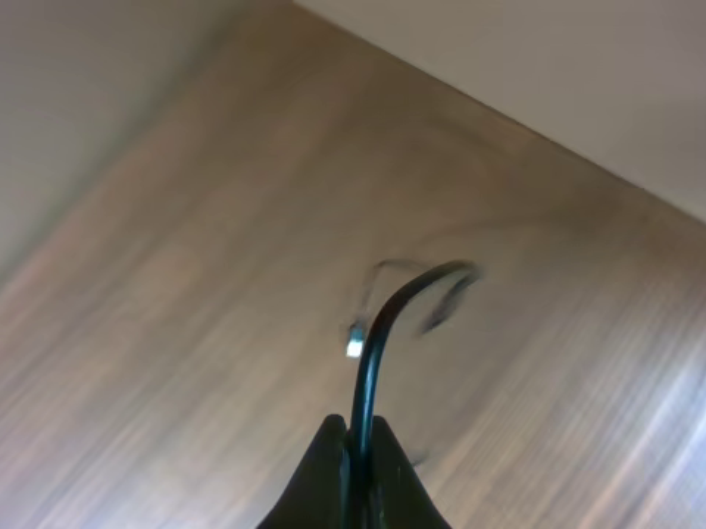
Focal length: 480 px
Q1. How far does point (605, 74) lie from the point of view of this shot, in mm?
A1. Roughly 368 millimetres

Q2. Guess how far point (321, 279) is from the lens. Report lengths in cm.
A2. Roughly 49.3 centimetres

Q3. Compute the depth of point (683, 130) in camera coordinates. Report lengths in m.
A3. Roughly 0.361 metres

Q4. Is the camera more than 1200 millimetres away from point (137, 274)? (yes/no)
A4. No

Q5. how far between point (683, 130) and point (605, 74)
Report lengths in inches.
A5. Roughly 2.9 inches

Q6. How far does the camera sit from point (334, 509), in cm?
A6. Roughly 6.0 centimetres

